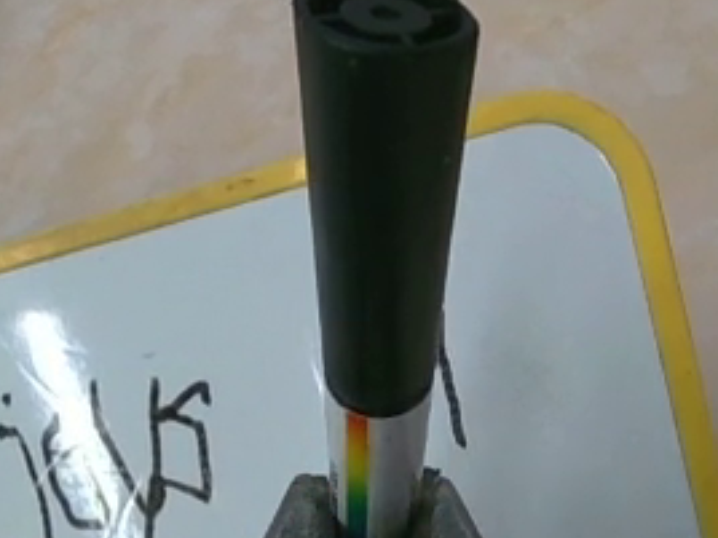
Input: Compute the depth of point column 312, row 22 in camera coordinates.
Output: 7.2 cm from the camera.
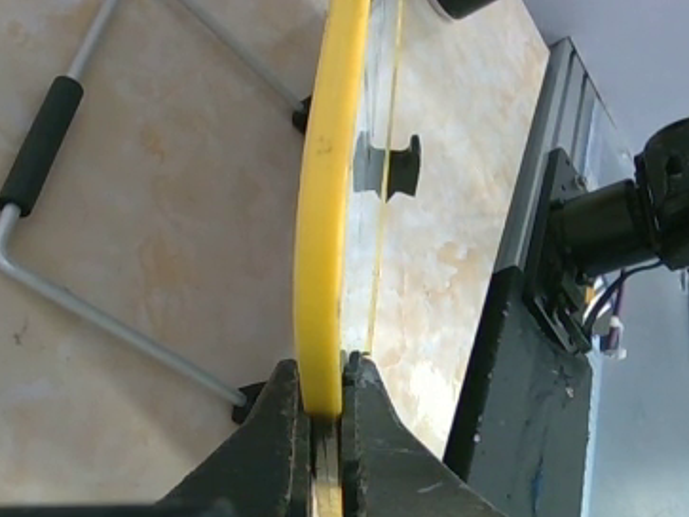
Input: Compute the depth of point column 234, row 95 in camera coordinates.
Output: 32.1 cm from the camera.
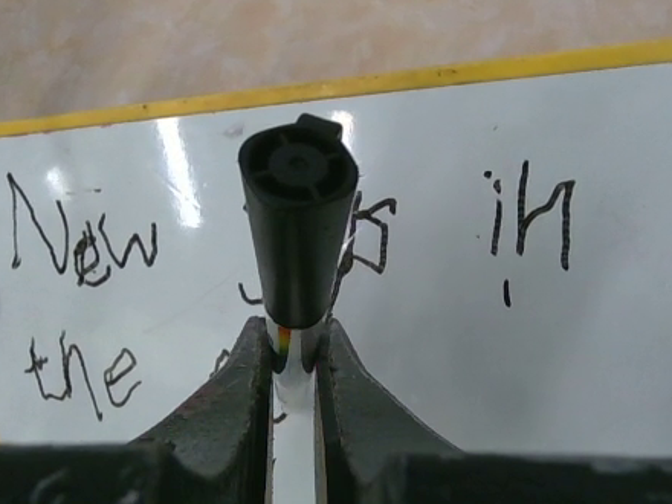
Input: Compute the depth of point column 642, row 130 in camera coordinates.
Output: 15.7 cm from the camera.
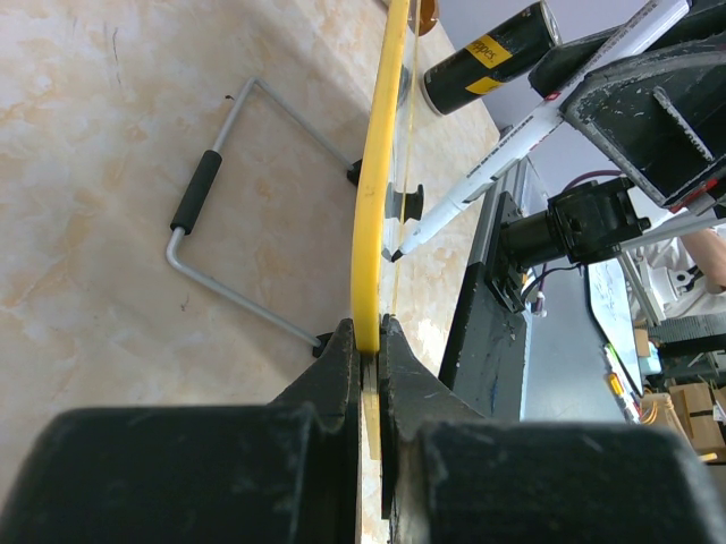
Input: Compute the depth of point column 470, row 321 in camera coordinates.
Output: 43.9 cm from the camera.
